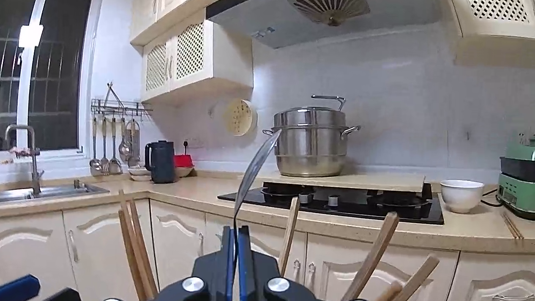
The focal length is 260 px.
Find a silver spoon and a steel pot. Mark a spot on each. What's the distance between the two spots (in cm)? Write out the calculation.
Silver spoon: at (94, 163), depth ≈ 151.3 cm
Steel pot: at (312, 142), depth ≈ 87.6 cm
Difference across the image ≈ 117.6 cm
Depth difference = 151.3 - 87.6 = 63.7 cm
Total distance = √(difference across the image² + depth difference²) = √(117.6² + 63.7²) = 133.7 cm
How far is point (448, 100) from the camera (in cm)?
77.6
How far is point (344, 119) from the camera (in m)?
0.888
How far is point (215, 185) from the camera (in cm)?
131.9
